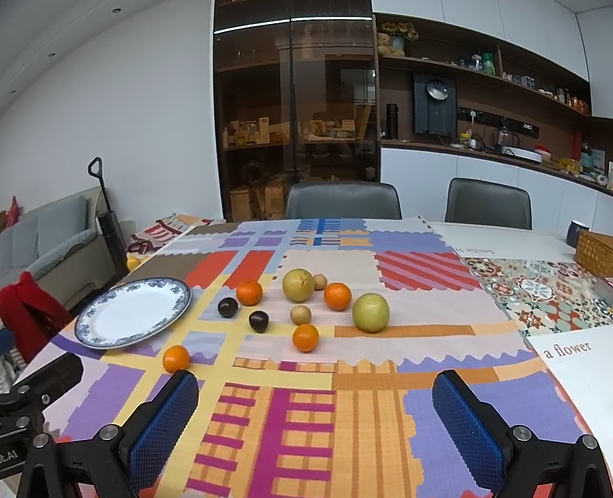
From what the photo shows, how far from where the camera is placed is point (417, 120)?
58.64 inches

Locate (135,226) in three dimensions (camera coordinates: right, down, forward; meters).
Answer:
(-1.332, -0.213, 1.941)

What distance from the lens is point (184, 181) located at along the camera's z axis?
5.898 ft

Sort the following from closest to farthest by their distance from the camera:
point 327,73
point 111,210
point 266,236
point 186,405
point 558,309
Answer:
1. point 186,405
2. point 558,309
3. point 266,236
4. point 327,73
5. point 111,210

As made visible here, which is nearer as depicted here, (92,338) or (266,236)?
(92,338)

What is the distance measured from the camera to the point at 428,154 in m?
1.223

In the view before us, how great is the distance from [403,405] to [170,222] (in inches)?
70.70

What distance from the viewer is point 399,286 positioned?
0.458m

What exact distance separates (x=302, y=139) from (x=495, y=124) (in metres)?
1.257

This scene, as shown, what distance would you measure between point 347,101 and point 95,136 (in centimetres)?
190.1

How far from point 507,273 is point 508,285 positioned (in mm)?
63

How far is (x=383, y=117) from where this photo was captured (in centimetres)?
146.5

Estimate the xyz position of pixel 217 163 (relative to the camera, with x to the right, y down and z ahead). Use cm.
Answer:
(-47.5, -46.7, 143.3)

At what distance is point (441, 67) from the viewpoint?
125.6 centimetres

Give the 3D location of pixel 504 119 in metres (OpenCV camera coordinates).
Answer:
(1.266, -0.910, 1.403)

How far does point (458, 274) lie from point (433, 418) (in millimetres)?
344

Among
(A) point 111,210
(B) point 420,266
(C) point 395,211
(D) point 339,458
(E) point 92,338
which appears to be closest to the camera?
(D) point 339,458

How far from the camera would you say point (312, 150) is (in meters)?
1.470

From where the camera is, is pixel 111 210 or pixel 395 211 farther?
pixel 111 210

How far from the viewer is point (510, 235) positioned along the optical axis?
0.728 meters

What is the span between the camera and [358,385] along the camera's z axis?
0.266 m

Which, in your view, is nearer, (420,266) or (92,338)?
(92,338)

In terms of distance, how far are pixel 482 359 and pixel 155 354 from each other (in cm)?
41.6
